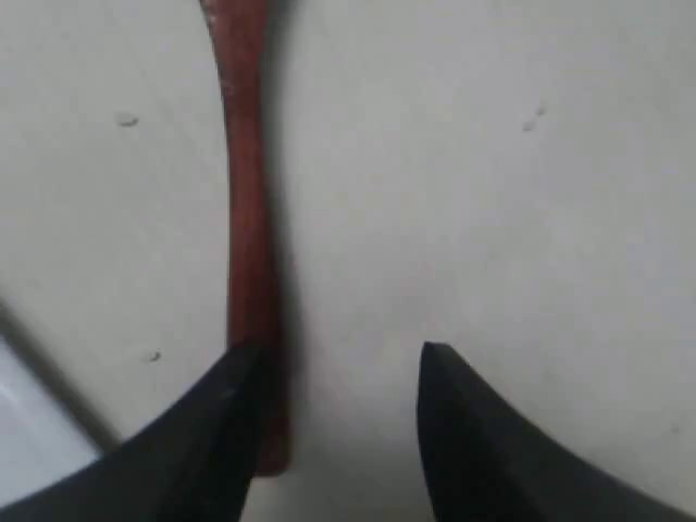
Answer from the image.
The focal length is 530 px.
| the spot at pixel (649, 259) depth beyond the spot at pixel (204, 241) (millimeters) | 44 |
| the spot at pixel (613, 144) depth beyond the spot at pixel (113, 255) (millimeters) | 38 |
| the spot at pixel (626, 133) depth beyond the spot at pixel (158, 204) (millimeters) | 38 |
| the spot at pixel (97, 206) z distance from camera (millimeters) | 124 |
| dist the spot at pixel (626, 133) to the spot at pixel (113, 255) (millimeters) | 150 |
